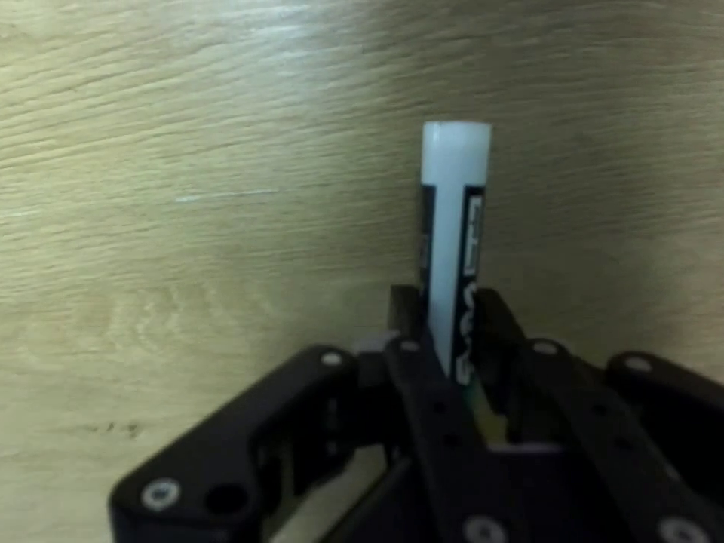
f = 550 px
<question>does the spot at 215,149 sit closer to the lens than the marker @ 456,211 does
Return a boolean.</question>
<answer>False</answer>
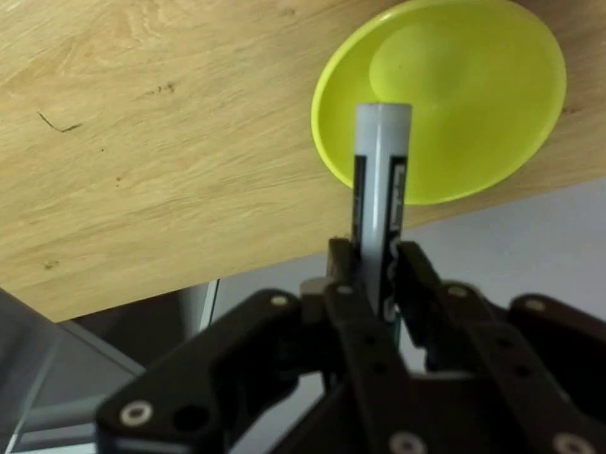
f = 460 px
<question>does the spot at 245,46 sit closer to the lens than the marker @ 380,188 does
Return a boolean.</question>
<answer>False</answer>
